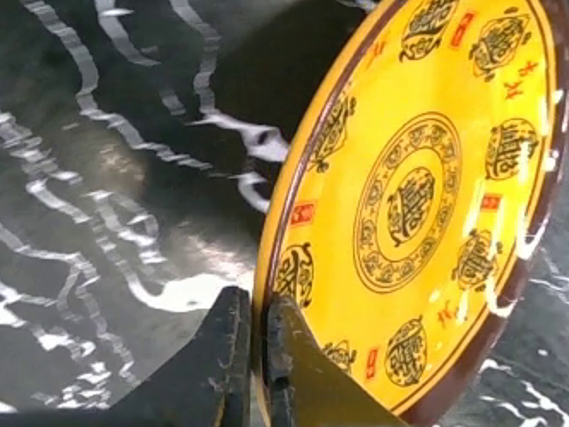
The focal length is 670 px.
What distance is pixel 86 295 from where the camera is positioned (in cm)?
24.4

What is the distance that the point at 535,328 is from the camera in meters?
0.275

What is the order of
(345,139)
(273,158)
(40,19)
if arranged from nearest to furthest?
1. (345,139)
2. (40,19)
3. (273,158)

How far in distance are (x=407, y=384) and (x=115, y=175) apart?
0.121 metres

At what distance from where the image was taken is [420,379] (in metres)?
0.220

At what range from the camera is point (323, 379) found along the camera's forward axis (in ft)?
0.308

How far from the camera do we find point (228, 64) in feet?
0.748

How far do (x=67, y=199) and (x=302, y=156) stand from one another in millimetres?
126

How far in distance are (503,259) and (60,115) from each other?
0.158 metres

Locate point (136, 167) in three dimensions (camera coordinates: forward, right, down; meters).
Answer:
(0.233, -0.052, -0.016)

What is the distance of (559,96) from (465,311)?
0.076 meters

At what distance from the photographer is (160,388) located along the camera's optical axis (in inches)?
3.53

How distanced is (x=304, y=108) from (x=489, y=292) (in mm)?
90

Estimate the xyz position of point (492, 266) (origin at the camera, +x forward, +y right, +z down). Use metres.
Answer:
(0.229, 0.071, 0.018)

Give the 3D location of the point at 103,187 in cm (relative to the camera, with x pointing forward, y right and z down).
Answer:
(23.4, -6.4, -0.9)

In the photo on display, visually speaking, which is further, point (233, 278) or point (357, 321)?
point (233, 278)

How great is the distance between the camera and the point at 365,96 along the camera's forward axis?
0.161 meters

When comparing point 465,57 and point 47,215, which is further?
point 47,215

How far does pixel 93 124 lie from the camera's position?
22.7 centimetres

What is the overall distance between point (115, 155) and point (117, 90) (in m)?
0.022

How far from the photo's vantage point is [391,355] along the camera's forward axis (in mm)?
208

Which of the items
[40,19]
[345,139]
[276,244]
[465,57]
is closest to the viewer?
[276,244]
